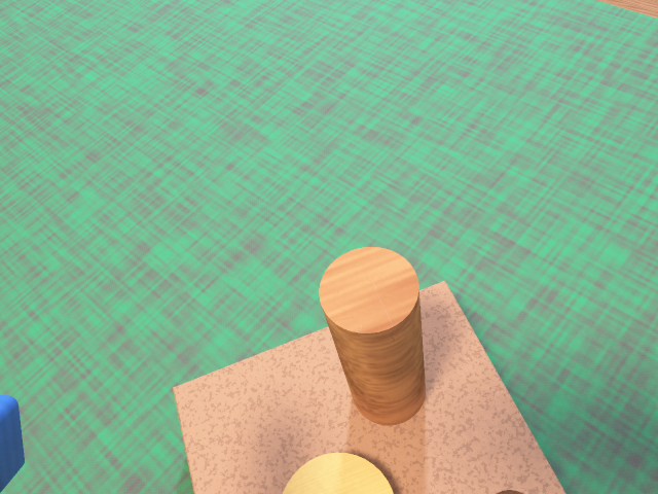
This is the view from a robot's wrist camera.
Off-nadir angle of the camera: 36°
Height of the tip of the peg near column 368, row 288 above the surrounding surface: 5.8 centimeters
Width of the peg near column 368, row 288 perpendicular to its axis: 2.1 centimeters
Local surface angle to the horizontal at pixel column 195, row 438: 0°
